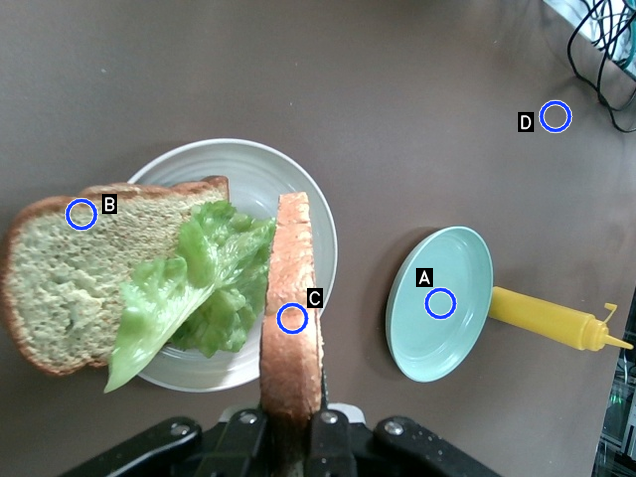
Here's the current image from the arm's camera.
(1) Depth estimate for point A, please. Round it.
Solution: 50 cm
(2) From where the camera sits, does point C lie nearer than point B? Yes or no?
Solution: yes
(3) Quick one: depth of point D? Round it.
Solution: 61 cm
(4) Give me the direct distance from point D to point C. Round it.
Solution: 66 cm
